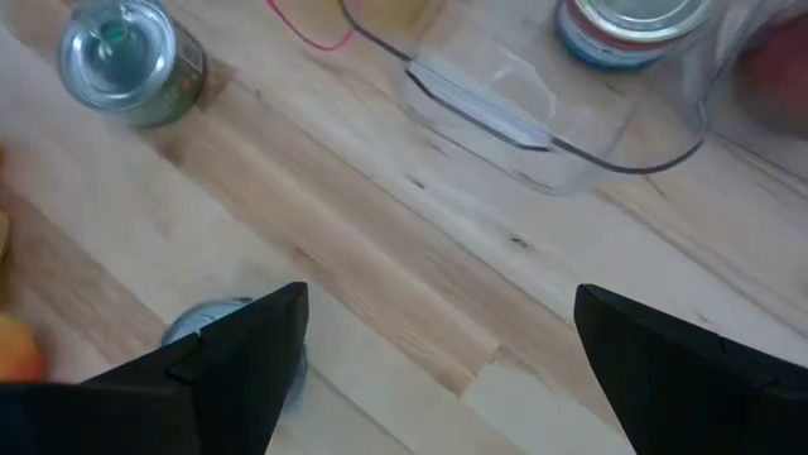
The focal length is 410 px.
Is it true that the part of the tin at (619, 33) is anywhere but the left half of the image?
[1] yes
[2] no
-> 1
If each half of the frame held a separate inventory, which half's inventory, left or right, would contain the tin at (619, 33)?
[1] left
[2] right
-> 2
